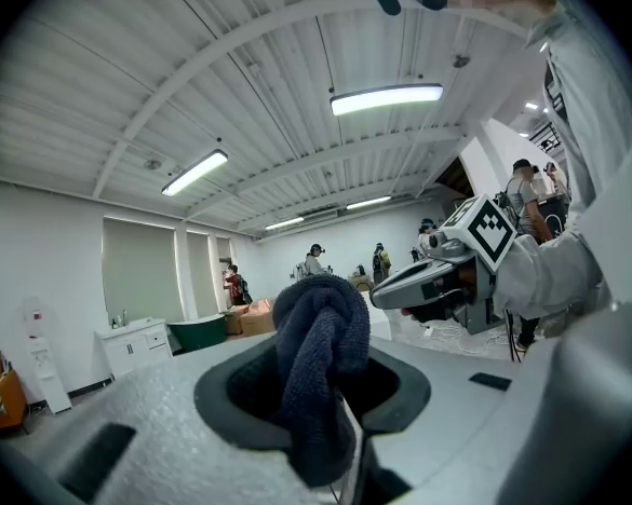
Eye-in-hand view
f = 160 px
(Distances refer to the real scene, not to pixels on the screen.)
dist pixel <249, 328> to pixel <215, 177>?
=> The 3D distance between pixel <249, 328> and pixel <215, 177> comes to 2.90 metres.
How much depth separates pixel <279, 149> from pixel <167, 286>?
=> The extra depth of pixel <167, 286> over pixel <279, 149> is 0.40 metres.
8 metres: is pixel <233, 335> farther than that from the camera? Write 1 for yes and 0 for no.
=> 0
